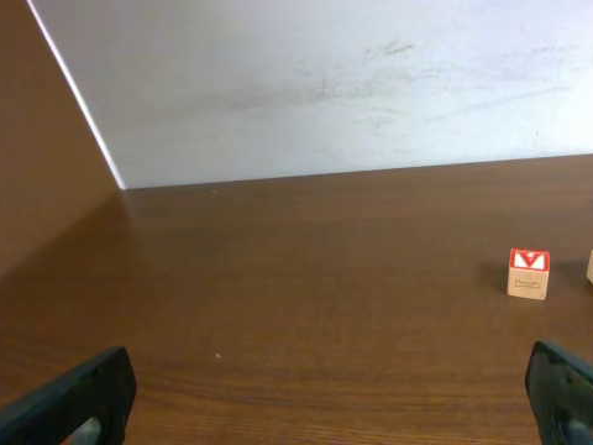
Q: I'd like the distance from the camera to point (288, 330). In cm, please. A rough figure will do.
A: 36
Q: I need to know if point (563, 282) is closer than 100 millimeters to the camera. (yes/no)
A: no
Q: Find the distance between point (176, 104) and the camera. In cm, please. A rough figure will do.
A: 66
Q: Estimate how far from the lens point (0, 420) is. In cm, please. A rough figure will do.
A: 6
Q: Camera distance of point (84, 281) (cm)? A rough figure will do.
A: 51
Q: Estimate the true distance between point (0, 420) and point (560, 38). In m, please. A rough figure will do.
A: 0.61
